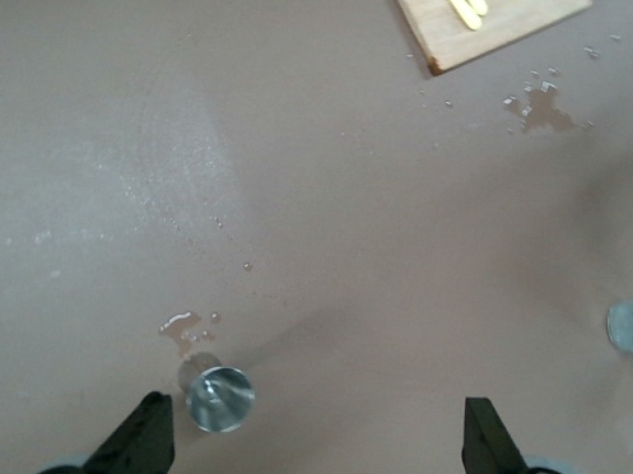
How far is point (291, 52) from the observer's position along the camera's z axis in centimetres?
54.4

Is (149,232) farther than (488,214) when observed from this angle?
No

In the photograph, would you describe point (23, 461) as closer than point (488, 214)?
Yes

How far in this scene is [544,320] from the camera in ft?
2.098

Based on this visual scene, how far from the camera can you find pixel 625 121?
0.730 m

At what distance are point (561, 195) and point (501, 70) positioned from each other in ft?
0.635

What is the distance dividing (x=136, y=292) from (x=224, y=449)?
172 millimetres

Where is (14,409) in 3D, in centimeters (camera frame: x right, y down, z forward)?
(-25.1, 14.3, 43.3)

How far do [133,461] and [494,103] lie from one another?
2.068 feet

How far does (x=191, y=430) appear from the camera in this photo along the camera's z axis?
47.9 cm

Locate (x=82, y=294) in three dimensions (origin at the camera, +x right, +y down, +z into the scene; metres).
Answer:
(-0.208, 0.051, 0.457)

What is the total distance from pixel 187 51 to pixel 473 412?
46.9cm

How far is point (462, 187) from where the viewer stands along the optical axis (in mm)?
610

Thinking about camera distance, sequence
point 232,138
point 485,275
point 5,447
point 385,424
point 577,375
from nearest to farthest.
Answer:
point 5,447
point 232,138
point 385,424
point 485,275
point 577,375

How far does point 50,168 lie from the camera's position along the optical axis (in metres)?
0.455

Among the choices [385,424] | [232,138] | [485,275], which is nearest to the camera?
[232,138]

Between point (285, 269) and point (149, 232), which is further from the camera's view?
point (285, 269)

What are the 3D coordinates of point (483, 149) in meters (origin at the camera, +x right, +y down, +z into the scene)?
(0.218, -0.114, 0.626)

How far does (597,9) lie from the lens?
2.392 feet

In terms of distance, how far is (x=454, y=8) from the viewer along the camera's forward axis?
0.604 m

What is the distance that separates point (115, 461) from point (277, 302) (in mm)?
398

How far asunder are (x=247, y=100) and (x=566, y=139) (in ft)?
1.511

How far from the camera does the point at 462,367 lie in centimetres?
58.8
